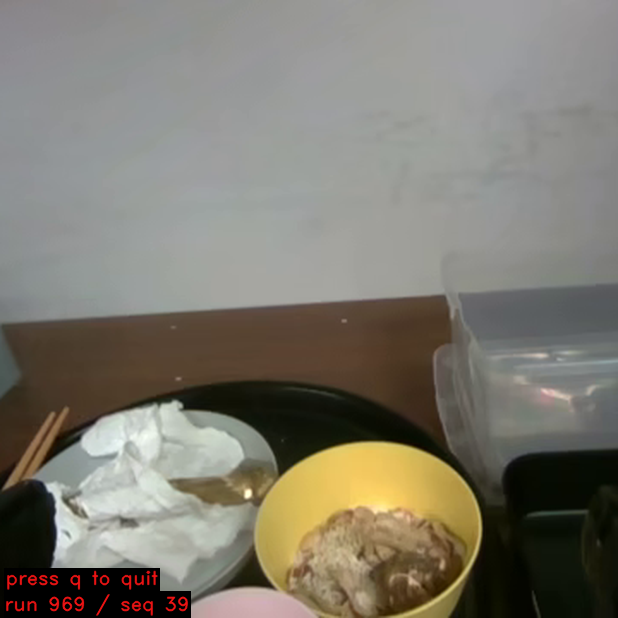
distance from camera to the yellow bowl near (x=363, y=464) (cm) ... 34.8
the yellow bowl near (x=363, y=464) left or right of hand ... right
